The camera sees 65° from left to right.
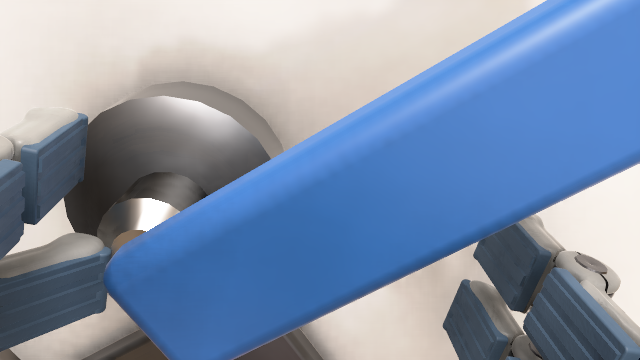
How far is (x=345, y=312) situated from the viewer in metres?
0.20

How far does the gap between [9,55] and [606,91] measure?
0.17 m

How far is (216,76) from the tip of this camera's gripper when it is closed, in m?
0.06

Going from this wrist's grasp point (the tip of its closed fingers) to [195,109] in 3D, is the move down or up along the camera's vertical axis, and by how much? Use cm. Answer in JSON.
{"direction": "up", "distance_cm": 3.6}

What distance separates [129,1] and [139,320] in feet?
0.32

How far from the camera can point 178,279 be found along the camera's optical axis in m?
0.10

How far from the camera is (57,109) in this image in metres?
0.13

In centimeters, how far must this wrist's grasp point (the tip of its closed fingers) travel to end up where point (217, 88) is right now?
5.3

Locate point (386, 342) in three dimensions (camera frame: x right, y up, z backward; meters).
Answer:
(0.027, -0.065, -0.201)

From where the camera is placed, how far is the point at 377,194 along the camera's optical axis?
0.318 feet

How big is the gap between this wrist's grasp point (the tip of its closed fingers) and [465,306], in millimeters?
60

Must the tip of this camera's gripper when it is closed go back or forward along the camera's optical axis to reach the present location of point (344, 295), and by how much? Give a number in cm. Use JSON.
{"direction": "back", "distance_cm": 4.2}

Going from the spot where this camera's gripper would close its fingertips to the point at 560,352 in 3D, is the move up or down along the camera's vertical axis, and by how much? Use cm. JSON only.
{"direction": "down", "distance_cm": 2.2}

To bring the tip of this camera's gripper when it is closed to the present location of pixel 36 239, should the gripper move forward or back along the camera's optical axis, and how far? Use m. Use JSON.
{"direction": "forward", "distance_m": 0.037}

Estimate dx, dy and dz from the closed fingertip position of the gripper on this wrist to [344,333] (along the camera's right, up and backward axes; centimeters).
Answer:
(2.0, -4.5, -5.1)

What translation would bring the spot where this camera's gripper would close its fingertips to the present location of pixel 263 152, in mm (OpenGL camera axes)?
(-7, 24, 0)

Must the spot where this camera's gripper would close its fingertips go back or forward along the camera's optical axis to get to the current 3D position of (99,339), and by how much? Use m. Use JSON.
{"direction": "forward", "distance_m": 0.055}

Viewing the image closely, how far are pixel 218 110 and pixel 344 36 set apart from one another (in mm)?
45

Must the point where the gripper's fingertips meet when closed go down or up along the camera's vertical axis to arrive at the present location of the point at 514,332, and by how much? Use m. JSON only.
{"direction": "down", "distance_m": 0.026}

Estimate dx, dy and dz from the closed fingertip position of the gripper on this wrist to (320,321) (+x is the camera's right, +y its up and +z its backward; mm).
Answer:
(10, -40, -49)
